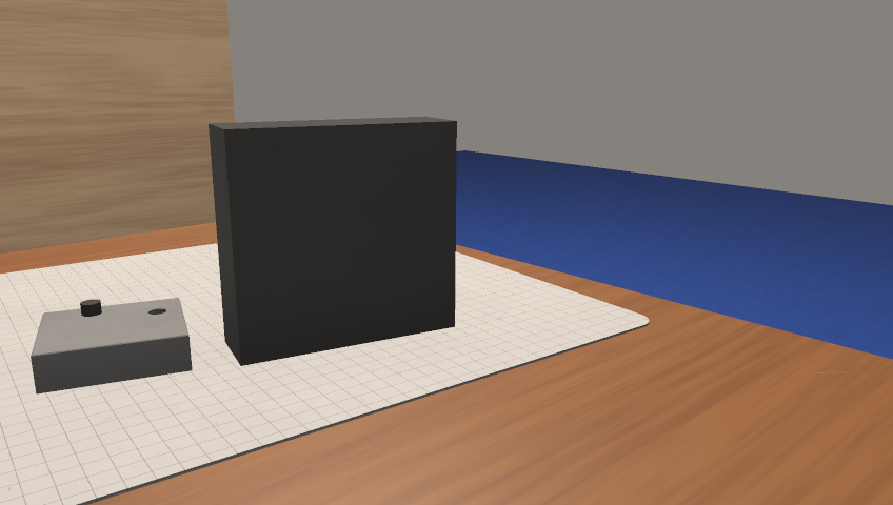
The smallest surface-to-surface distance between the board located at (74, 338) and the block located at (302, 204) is 0.02 m.
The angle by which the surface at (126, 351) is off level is 90°.
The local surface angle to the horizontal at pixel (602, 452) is 0°.
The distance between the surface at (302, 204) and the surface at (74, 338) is 0.12 m.
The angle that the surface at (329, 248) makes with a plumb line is 0°.
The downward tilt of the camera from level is 15°.
